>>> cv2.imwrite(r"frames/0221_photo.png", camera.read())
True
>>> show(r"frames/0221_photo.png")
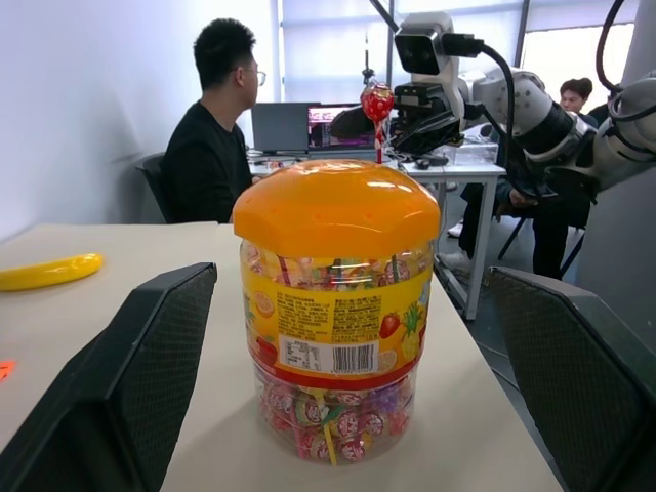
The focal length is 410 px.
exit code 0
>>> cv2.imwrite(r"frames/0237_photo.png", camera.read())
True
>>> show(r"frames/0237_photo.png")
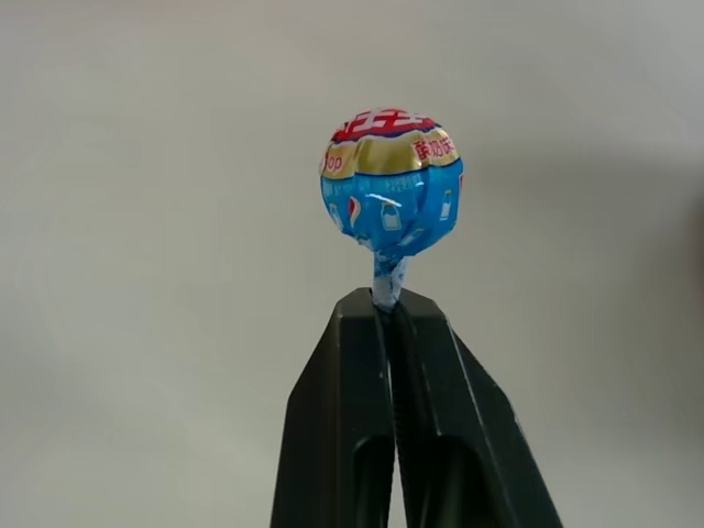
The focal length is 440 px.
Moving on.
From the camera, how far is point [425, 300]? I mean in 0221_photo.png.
approximately 260mm
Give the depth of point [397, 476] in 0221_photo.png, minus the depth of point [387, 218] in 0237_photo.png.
212mm
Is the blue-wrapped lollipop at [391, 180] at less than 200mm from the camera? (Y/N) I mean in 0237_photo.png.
Y
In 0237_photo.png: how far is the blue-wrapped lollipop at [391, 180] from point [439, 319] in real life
approximately 27mm
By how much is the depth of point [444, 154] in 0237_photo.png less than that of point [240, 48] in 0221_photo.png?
1039mm
